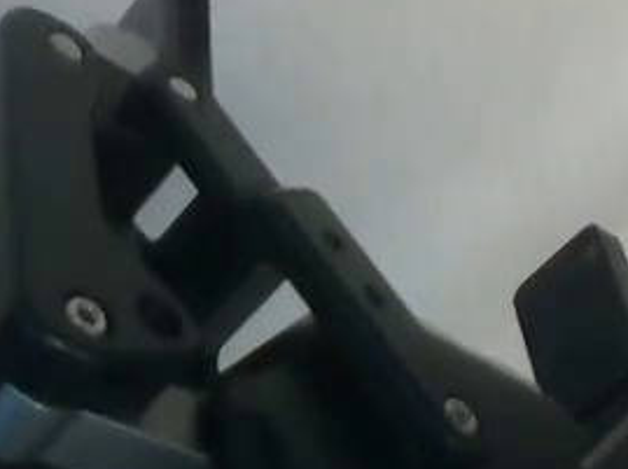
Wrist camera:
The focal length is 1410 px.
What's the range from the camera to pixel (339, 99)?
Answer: 376 mm
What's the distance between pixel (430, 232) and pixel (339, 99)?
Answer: 55 mm
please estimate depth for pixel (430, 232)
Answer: 410 mm
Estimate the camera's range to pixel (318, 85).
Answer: 372 mm
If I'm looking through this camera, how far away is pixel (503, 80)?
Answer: 386 mm
